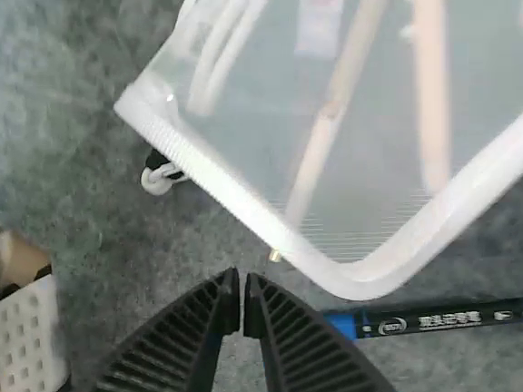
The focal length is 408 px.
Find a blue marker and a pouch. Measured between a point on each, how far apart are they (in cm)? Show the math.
Blue marker: pixel (429, 318), depth ≈ 17.7 cm
Pouch: pixel (364, 126), depth ≈ 17.8 cm
Difference across the image ≈ 8.8 cm
Depth difference = 17.8 − 17.7 = 0.1 cm
Distance = √(difference across the image² + depth difference²) = √(8.8² + 0.1²) = 8.8 cm
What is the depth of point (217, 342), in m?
0.112
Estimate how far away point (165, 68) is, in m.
0.184
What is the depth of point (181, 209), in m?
0.193
